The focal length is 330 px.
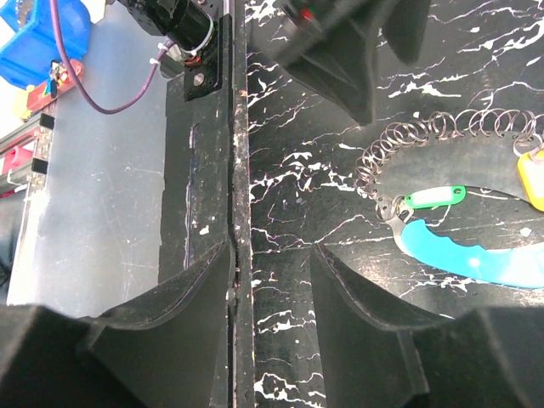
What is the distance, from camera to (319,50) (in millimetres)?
209

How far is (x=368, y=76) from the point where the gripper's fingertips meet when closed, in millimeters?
133

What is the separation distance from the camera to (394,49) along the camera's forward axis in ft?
0.903

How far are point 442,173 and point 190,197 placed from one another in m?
0.310

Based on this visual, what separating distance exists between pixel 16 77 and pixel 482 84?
3.120 ft

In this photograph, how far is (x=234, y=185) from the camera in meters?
0.429

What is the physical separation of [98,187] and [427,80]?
541 millimetres

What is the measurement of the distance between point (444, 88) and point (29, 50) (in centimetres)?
81.4

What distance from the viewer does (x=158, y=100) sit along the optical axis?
547 mm

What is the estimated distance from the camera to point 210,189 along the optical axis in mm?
444

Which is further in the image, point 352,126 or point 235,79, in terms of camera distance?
point 235,79

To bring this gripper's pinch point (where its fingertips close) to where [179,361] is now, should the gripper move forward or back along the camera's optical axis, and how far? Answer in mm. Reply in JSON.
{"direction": "back", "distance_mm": 76}

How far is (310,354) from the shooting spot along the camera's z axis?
0.321m

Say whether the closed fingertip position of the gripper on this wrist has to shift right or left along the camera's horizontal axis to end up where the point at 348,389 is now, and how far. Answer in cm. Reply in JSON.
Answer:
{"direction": "right", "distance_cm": 1.9}

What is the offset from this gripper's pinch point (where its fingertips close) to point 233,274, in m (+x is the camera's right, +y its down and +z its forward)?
(-0.045, 0.060, 0.250)

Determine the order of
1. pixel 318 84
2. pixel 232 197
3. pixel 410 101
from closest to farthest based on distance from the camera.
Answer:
pixel 318 84 → pixel 410 101 → pixel 232 197

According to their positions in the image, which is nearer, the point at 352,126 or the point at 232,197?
the point at 352,126

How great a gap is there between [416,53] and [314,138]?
133mm

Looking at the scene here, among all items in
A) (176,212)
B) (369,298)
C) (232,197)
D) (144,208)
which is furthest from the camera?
(144,208)

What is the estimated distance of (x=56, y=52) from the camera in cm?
71.2

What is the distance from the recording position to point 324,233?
1.118 feet

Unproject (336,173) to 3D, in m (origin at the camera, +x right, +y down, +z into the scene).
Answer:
(0.066, -0.035, 0.348)

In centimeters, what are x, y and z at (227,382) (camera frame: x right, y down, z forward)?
(-5.0, 19.5, 36.8)

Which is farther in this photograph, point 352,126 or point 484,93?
point 352,126

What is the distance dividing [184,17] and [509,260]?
0.471 m

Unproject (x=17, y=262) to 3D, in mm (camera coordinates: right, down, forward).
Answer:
(-541, 116, 699)

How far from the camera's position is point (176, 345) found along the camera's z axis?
70 mm
